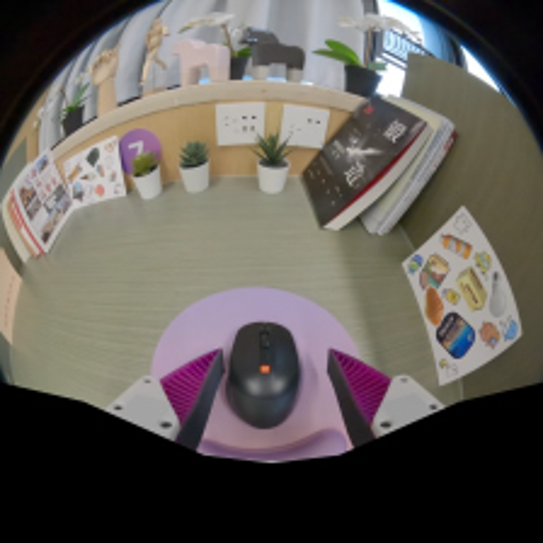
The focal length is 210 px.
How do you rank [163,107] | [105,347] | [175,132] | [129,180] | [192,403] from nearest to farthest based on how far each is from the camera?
[192,403]
[105,347]
[163,107]
[175,132]
[129,180]

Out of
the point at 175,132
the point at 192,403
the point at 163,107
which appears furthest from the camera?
the point at 175,132

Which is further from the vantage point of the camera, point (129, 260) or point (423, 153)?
point (129, 260)

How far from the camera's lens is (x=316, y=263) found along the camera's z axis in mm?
295

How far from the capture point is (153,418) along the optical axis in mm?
62

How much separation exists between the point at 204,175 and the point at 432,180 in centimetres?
41.1

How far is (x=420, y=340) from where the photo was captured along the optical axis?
228mm

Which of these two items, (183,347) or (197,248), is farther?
(197,248)

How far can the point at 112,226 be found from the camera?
0.319 metres

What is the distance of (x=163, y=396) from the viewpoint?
0.079 metres

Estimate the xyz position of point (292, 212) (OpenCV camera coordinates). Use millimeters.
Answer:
(35, -102, 358)

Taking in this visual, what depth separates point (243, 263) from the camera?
28.6 centimetres

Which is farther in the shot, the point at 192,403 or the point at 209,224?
the point at 209,224

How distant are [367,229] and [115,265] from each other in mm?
430

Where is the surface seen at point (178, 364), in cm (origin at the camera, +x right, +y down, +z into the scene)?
(-10.0, 10.0, 19.4)

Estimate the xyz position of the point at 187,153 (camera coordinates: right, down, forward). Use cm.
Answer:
(-15.4, -21.4, 32.4)

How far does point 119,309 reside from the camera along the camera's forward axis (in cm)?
22.8

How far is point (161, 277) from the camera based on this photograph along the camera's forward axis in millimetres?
263

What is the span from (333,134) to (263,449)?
1.663ft

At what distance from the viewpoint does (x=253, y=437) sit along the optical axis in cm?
15.6

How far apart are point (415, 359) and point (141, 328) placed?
0.351 meters

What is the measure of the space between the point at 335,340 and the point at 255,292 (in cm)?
11.1

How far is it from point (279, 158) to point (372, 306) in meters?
0.293
